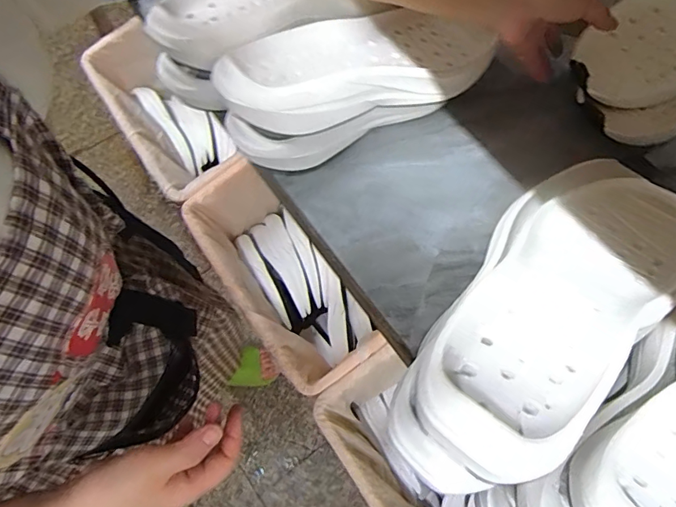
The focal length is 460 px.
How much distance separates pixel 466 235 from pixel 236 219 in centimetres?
74.3

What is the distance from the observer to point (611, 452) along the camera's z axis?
0.25 metres

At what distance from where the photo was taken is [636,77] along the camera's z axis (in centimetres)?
46.1

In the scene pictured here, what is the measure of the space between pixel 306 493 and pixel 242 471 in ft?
0.59

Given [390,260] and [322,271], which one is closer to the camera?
[390,260]

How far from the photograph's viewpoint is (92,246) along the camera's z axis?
28.5cm

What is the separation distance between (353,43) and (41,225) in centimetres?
31.6

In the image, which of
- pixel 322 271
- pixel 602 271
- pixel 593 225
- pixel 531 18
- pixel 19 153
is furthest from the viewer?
pixel 322 271

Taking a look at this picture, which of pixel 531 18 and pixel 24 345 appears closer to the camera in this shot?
pixel 24 345

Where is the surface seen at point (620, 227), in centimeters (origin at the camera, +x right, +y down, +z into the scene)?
(22.0, -2.0, 35.6)

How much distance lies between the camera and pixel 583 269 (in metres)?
0.32

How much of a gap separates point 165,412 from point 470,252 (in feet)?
1.45

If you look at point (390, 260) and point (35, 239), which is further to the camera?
point (390, 260)

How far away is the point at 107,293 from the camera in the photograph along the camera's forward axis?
12.84 inches

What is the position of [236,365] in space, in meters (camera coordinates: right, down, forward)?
(-0.194, 0.213, 0.870)

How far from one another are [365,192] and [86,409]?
329 mm

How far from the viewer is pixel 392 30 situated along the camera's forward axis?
46.0 cm

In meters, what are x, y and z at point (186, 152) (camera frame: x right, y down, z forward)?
(-0.385, -0.257, 1.158)

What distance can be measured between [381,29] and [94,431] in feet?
1.57

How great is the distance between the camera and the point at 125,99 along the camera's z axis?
1071 mm

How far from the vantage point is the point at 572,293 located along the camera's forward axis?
0.30 meters

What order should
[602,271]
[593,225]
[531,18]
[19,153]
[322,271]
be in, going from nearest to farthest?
[19,153]
[602,271]
[593,225]
[531,18]
[322,271]

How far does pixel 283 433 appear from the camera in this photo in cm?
125.8
